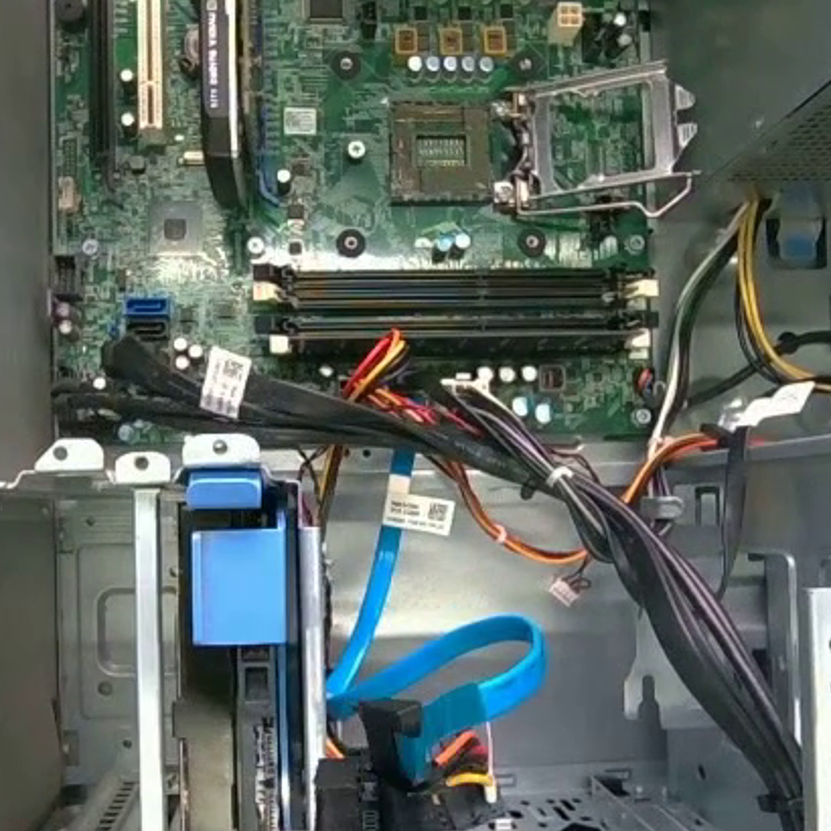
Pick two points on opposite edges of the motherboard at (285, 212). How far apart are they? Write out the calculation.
Physical size ~ 24.5 cm
Opposite edges: (54, 211), (648, 215)
Size in pixels = sqrt((648 - 54)**2 + (215 - 211)**2) = 594 px
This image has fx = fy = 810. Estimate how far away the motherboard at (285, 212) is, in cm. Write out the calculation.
Distance from the camera = focal length * physical size / size in pixels = 810 * 24.5 / 594 = 33.4 cm
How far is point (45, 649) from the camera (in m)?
0.312
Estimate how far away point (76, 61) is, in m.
0.328
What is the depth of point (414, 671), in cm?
23.2
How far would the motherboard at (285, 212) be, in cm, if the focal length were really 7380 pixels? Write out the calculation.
Distance from the camera = focal length * physical size / size in pixels = 7380 * 24.5 / 594 = 304.4 cm
